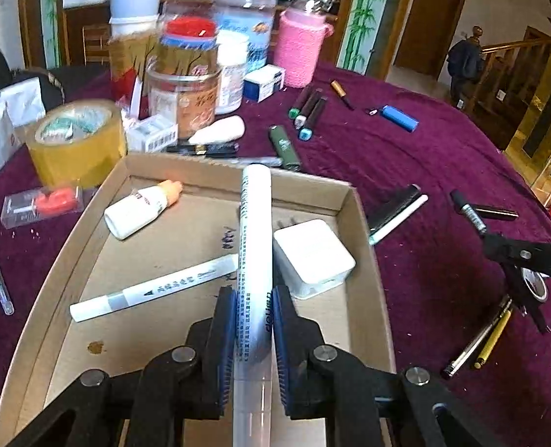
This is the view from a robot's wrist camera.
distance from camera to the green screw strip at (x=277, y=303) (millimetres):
not in view
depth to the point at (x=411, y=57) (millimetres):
4064
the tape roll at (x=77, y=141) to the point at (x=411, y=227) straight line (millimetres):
347
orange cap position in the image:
(x=172, y=192)
